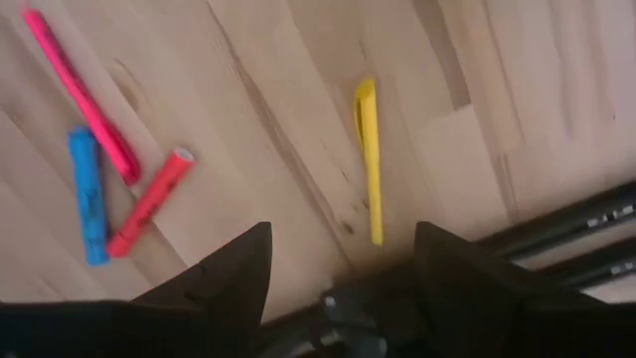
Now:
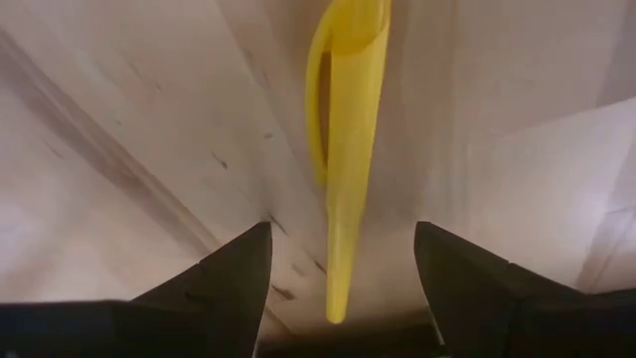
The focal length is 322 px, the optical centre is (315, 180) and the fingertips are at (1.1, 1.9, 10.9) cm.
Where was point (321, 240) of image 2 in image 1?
[366, 186]
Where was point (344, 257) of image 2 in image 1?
[376, 199]
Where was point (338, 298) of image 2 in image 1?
[377, 231]
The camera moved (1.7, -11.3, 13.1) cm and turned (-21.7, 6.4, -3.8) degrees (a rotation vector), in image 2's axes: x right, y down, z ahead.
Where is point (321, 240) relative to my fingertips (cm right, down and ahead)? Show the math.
In image 1: (366, 186)
Lens distortion: small
Without the rotation = (366, 186) rotated by (21.7, -6.4, 3.8) degrees = (335, 62)
Parallax in y = 62 - 240 = -178 px
Pixels from centre = 62 - 180 = -118 px
Depth = (focal length × move down - pixels from centre × move ahead) / parallax = (322 × (-11.3) - (-118) × 13.1) / (-178) = (-3638.6 - (-1545.8)) / (-178) = -2092.8 / (-178) = 11.8 cm
Right of the camera = (x - centre x) × depth / focal length = (321 - 315) × 11.8 / 322 = 0.2 cm
Down from the camera = (y - centre y) × depth / focal length = (240 - 180) × 11.8 / 322 = 2.2 cm
Offset = (right, down, depth) - fingertips = (0.2, 2.2, 11.8) - (1.1, 1.9, 10.9) = (-0.9, 0.3, 0.9) cm
Would closing now pinch that exact spot? maybe
